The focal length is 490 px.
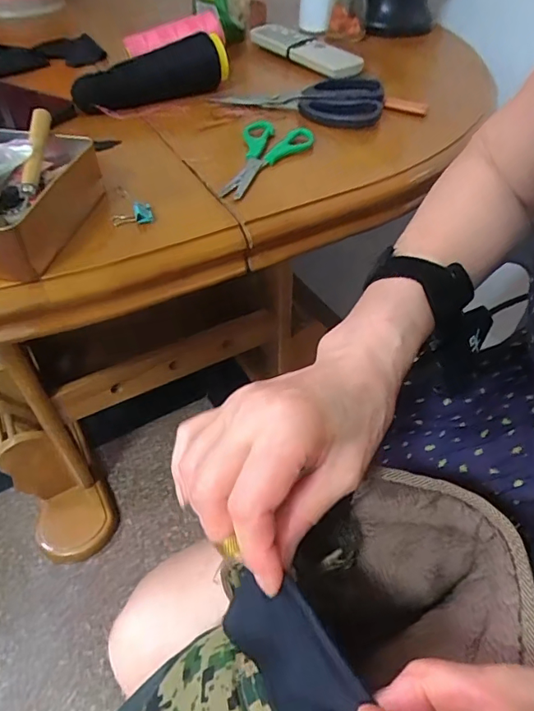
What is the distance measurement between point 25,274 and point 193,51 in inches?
12.91

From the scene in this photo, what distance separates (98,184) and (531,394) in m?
0.35

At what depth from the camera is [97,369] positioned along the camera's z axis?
82.4 cm

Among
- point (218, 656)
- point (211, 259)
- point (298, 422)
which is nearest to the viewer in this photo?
point (298, 422)

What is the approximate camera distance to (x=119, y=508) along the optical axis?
0.98 meters

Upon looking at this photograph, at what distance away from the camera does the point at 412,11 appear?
65.8 centimetres

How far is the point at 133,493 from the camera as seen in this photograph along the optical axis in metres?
1.00

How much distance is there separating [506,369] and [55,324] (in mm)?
344

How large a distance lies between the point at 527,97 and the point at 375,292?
14.7cm

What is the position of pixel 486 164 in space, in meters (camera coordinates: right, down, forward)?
(0.152, -0.132, 0.337)

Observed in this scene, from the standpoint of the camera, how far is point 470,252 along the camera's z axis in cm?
33.8

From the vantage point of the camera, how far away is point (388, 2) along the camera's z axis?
2.079 feet

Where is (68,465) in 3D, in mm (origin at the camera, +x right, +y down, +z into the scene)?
(-369, 206, 905)

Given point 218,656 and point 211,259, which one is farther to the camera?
point 211,259

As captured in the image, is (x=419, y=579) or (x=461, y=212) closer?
(x=419, y=579)

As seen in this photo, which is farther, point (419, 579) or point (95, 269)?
point (95, 269)

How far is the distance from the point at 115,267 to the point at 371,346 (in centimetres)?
18.1

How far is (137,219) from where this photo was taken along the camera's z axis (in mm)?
357

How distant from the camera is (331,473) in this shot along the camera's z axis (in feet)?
0.81

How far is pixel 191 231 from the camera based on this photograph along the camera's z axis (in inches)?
15.72

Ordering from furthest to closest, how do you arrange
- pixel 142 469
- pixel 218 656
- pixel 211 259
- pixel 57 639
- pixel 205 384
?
pixel 205 384, pixel 142 469, pixel 57 639, pixel 211 259, pixel 218 656

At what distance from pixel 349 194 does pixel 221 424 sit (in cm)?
23.9

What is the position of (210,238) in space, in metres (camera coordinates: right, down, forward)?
(-0.041, -0.085, 0.356)
